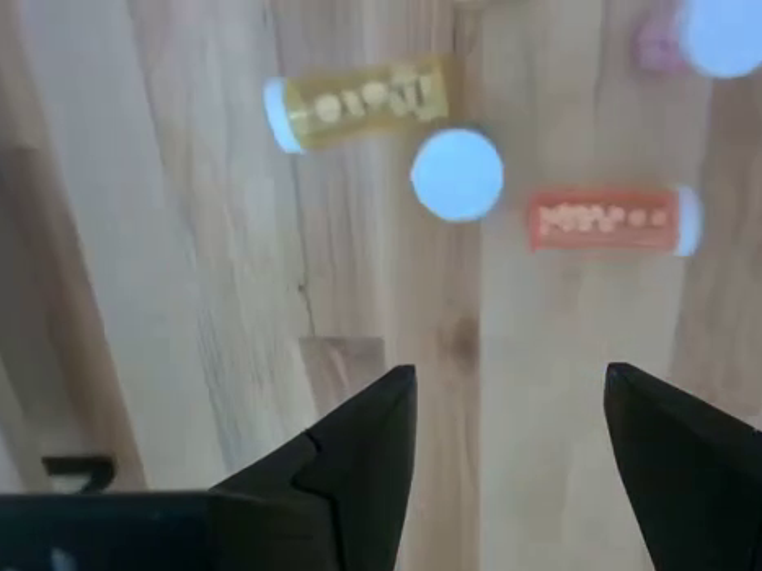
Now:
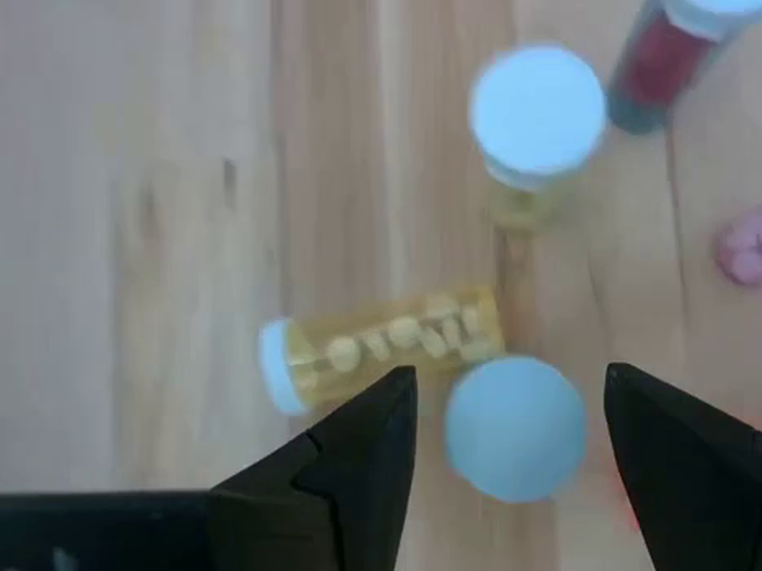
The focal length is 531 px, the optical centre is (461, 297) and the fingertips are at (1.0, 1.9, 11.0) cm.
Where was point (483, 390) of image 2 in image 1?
[438, 160]
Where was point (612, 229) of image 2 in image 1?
[548, 13]
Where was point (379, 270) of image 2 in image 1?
[354, 37]
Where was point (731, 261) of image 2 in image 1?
[639, 52]
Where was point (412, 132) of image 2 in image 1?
out of view
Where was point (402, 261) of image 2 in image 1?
[372, 31]
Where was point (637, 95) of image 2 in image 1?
out of view
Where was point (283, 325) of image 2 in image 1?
[281, 85]
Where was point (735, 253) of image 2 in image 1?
[641, 46]
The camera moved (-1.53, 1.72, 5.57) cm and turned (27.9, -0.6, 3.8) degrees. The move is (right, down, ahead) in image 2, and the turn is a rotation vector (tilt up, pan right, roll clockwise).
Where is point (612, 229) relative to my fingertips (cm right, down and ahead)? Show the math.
Match in image 1: (548, 13)
Lens distortion: small
With the camera's turn undone = (548, 13) rotated by (-27.9, 0.6, -3.8) degrees = (534, 290)
Disparity in x = 534 − 612 = -78 px
Pixels from centre = 534 − 461 = 73 px
Depth = (focal length × move right − pixels from centre × move ahead) / disparity = (531 × (-1.53) − 73 × 5.57) / (-78) = (-812.43 − 406.61) / (-78) = -1219.04 / (-78) = 15.6 cm
Right of the camera = (x − centre x) × depth / focal length = (612 − 461) × 15.6 / 531 = 4.4 cm
Down from the camera = (y − centre y) × depth / focal length = (229 − 297) × 15.6 / 531 = -2.0 cm
Offset = (right, down, depth) − fingertips = (4.4, -2.0, 15.6) − (1.0, 1.9, 11.0) = (3.4, -3.9, 4.6) cm
Between the fingers? no
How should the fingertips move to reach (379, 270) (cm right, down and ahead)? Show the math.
Match in image 1: (354, 37)
Lens distortion: small
With the camera's turn undone = (354, 37) rotated by (-27.9, 0.6, -3.8) degrees = (363, 320)
Disparity in y = 320 − 270 = 50 px
Pixels from centre = 320 − 297 = 23 px
Depth = (focal length × move down − pixels from centre × move ahead) / disparity = (531 × 1.72 − 23 × 5.57) / 50 = (913.32 − 128.11) / 50 = 785.21 / 50 = 15.7 cm
Right of the camera = (x − centre x) × depth / focal length = (379 − 461) × 15.7 / 531 = -2.4 cm
Down from the camera = (y − centre y) × depth / focal length = (270 − 297) × 15.7 / 531 = -0.8 cm
Offset = (right, down, depth) − fingertips = (-2.4, -0.8, 15.7) − (1.0, 1.9, 11.0) = (-3.4, -2.7, 4.7) cm
Between the fingers? no
